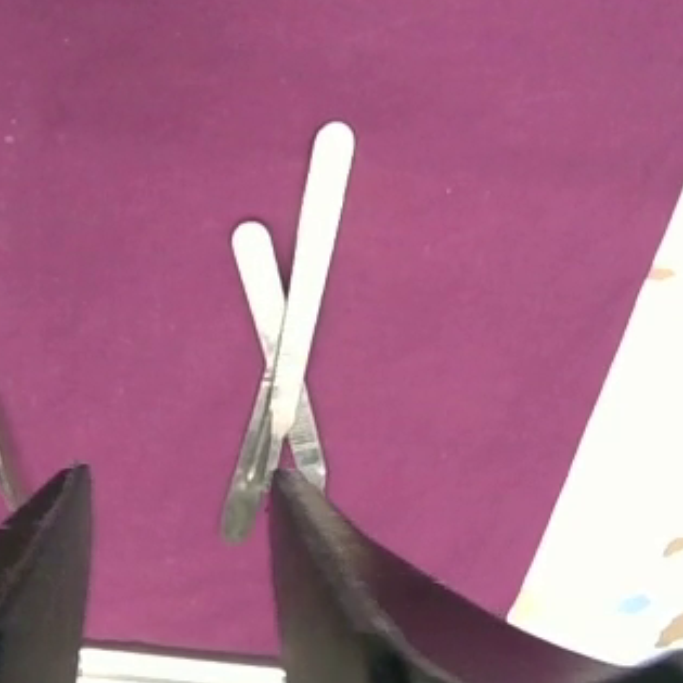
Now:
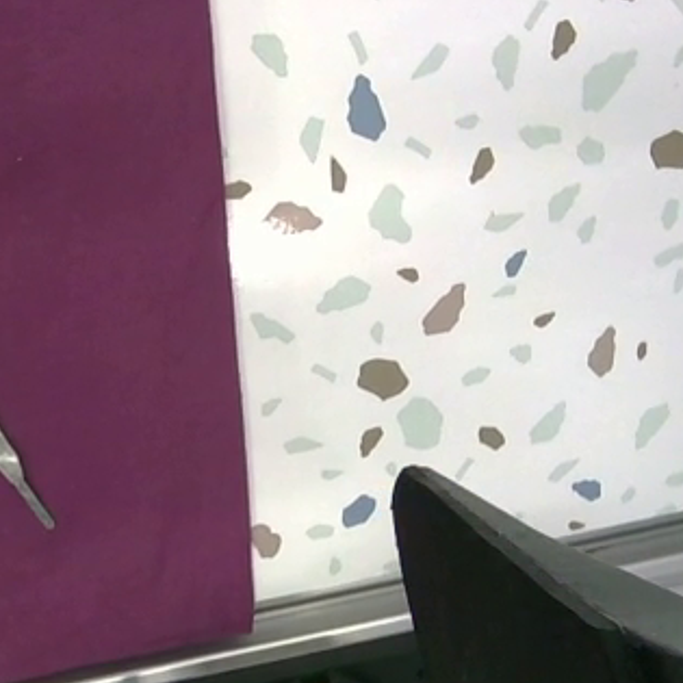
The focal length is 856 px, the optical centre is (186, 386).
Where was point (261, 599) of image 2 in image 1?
hidden
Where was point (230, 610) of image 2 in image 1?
hidden
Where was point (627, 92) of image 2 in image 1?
out of view
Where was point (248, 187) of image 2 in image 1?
[672, 274]
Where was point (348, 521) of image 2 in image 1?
[612, 611]
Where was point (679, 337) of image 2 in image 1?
out of view
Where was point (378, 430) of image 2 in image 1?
out of view
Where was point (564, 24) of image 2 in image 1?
out of view
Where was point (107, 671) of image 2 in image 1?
hidden
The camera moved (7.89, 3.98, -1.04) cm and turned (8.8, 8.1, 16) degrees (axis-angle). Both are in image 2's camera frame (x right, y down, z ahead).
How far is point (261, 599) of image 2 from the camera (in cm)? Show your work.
Same point in image 1: hidden, so can't triangulate
Depth ~ 35.2 cm
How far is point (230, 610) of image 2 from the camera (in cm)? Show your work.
Same point in image 1: hidden, so can't triangulate
Depth ~ 34.9 cm
